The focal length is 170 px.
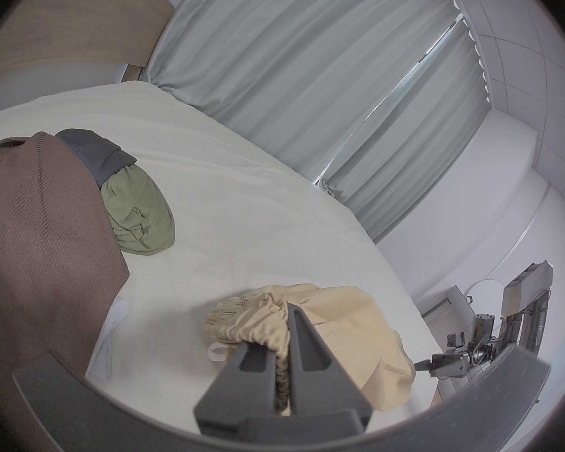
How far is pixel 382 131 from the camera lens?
1.106 m

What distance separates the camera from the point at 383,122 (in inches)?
42.18

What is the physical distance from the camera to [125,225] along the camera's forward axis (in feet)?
0.507

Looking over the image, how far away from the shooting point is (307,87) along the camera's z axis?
85.8 cm

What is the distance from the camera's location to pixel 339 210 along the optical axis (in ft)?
3.983

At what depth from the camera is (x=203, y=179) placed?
367 mm

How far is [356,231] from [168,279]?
3.635 feet

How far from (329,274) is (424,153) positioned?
178.5 cm

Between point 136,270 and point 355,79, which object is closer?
point 136,270

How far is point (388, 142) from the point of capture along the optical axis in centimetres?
116.8

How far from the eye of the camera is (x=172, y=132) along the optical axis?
0.414 meters

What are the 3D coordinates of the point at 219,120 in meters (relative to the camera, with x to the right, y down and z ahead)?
(-0.394, -0.661, 0.903)

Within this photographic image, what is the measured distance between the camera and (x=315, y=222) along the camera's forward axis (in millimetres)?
652

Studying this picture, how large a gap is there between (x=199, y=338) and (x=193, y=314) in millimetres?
30

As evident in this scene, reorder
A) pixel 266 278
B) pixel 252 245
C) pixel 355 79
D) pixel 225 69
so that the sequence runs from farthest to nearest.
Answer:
pixel 355 79 → pixel 225 69 → pixel 252 245 → pixel 266 278

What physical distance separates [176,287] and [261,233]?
0.220 meters

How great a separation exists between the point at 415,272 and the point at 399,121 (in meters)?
1.640

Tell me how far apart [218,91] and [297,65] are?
0.499 metres

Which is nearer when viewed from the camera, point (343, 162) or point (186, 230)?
point (186, 230)

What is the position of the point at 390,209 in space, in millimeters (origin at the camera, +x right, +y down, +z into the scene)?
(1236, -175, 1726)

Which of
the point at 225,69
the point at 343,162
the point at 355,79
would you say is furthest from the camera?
the point at 343,162

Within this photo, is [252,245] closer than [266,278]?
No

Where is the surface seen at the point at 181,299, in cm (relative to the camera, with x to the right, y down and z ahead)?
(-11.9, 8.8, 17.1)
